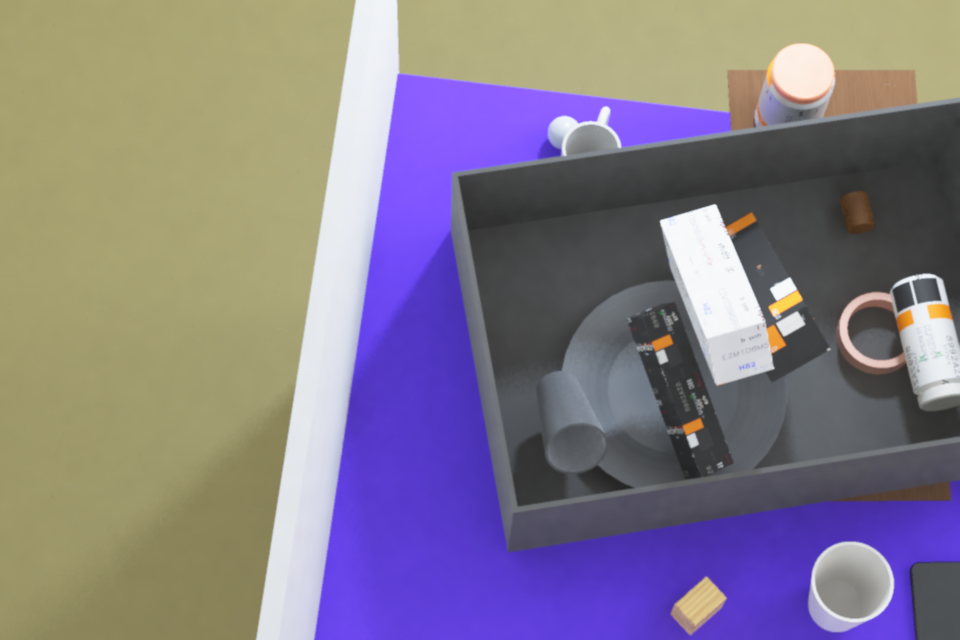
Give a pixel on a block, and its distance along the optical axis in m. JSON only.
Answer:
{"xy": [698, 605], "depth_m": 2.551}

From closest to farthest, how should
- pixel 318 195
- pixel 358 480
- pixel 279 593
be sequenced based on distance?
pixel 279 593, pixel 358 480, pixel 318 195

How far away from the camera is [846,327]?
269.2cm

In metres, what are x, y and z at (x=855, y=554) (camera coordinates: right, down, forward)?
(0.412, 0.257, 2.539)

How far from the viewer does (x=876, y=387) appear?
2.693 meters

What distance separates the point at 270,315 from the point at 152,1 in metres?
0.583

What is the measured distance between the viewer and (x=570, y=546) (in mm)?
2624

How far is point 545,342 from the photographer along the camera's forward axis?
8.871 ft

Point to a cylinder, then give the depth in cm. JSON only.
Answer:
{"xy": [857, 212], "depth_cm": 273.3}

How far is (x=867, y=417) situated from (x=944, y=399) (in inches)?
4.05

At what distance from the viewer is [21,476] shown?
11.475 ft

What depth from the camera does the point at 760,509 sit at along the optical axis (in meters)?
2.630

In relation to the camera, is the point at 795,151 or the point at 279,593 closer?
the point at 279,593

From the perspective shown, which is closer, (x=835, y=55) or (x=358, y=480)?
(x=358, y=480)

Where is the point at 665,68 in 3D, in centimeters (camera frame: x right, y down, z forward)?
(30.1, -40.8, 375.4)

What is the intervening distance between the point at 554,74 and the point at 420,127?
981 mm

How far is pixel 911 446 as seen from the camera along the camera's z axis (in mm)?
2494

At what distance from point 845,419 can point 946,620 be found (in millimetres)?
258

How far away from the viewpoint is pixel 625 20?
378.2 cm
